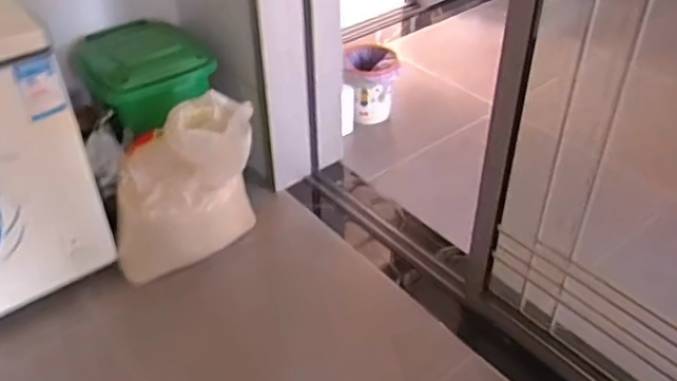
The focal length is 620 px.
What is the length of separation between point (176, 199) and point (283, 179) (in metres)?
0.62

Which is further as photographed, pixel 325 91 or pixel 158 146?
pixel 325 91

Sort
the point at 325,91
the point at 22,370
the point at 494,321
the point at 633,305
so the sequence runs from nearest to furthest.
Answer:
1. the point at 633,305
2. the point at 22,370
3. the point at 494,321
4. the point at 325,91

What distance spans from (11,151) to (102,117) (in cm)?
45.2

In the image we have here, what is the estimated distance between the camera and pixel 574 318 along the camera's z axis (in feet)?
5.89

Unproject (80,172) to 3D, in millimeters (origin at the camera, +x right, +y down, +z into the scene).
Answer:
(-771, -55, 1811)

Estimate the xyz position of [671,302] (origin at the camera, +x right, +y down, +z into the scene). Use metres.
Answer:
(0.740, 0.246, 1.443)

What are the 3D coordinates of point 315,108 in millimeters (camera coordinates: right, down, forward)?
(-90, -317, 2353)

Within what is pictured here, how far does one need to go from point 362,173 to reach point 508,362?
3.270ft

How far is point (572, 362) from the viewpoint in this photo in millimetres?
1795

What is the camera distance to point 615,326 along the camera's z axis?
1.62m

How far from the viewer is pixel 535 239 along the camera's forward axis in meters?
1.69

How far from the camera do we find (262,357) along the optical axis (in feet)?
6.22

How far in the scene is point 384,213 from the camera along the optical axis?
8.247ft

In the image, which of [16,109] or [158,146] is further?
[158,146]

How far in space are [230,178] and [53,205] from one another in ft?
1.73

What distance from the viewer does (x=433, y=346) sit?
6.131 feet

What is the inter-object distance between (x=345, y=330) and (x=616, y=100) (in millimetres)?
1024

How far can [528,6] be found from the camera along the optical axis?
134.8 cm

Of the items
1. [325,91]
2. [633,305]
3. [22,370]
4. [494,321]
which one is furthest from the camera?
[325,91]

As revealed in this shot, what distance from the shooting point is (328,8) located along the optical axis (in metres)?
2.14

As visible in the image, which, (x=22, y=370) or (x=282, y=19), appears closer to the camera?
(x=22, y=370)

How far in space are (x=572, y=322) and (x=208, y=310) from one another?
1062 mm
